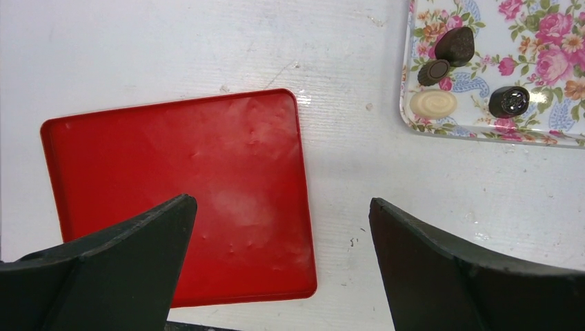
To make the red lid at (212, 148) bump the round dark chocolate at (510, 96) by a sideways shove, should the shove go rightward or leftward, as the camera sees it? Answer in JSON.
Answer: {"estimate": "rightward"}
In image coordinates where y increases downward, which object has the smaller y value: the red lid at (212, 148) or the round dark chocolate at (510, 96)? Answer in JSON.
Answer: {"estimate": "the round dark chocolate"}
If the photo were read like a map with north at the top, which of the red lid at (212, 148) or the round dark chocolate at (510, 96) would be further north? Answer in JSON.
Answer: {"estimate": "the round dark chocolate"}
Suppose the round dark chocolate at (510, 96) is slid to the left in the camera's view while the gripper stays still. Relative to the gripper, is the round dark chocolate at (510, 96) moving toward it or away from it? Answer in JSON.
Answer: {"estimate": "toward it"}
